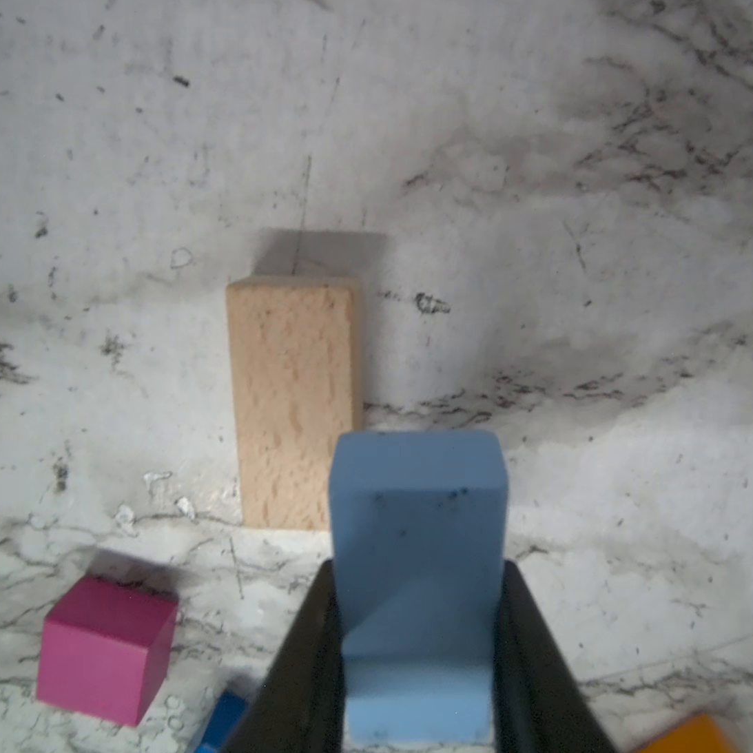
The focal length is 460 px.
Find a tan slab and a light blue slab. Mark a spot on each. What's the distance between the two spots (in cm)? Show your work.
Tan slab: pixel (293, 400), depth ≈ 10.9 cm
Light blue slab: pixel (419, 500), depth ≈ 7.2 cm
Difference across the image ≈ 3.1 cm
Depth difference = 10.9 − 7.2 = 3.7 cm
Total distance = √(difference across the image² + depth difference²) = √(3.1² + 3.7²) = 4.8 cm
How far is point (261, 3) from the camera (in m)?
0.104
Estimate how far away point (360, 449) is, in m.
0.080
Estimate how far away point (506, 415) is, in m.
0.124
